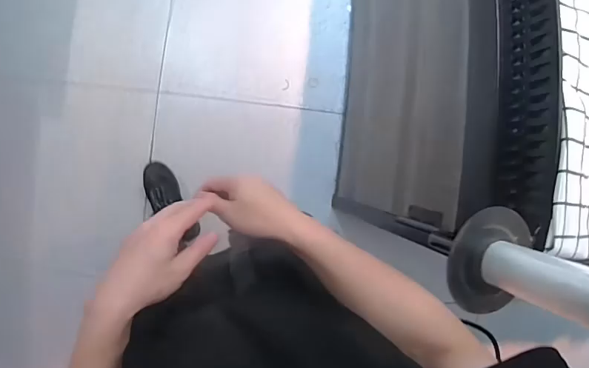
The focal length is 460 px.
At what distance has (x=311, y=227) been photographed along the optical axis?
1.531ft

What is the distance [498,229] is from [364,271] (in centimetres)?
16.9

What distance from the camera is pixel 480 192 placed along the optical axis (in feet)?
2.042

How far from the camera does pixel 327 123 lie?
4.569ft

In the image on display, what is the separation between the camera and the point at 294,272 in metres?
0.477

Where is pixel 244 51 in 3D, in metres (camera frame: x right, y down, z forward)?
(-0.148, -0.403, 1.342)

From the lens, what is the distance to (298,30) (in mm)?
1375

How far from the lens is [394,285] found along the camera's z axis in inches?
16.08

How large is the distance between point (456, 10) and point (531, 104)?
238 mm

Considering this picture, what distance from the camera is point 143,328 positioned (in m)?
0.386

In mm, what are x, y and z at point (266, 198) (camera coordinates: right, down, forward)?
(-29, 15, 479)

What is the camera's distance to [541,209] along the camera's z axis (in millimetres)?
508

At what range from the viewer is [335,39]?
54.62 inches

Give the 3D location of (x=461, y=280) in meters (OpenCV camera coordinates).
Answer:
(0.180, 0.104, 0.459)
